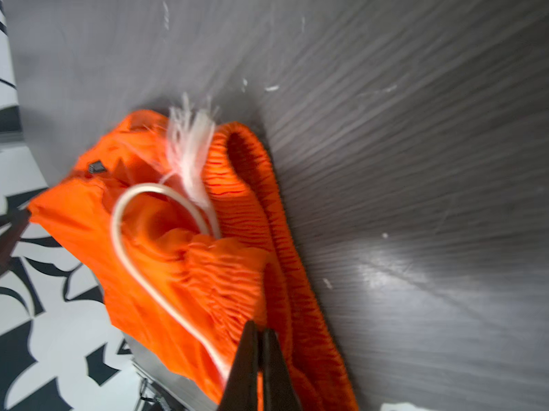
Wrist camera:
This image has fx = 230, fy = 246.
Operator: Which is closer: the spot at pixel (1, 108), the spot at pixel (350, 40)?
Robot: The spot at pixel (350, 40)
Operator: How far back from the lens is the spot at pixel (441, 107)? Don't use digits.
Robot: Three inches
Operator: If you measured straight from the spot at pixel (448, 27) to the spot at pixel (350, 40) with a ruler, what would you get? Don't use digits.
Robot: One inch
Operator: Taking depth into account, what's the distance between the spot at pixel (1, 108) and the spot at pixel (100, 311)? Don't use digits.
Robot: Twenty-three inches
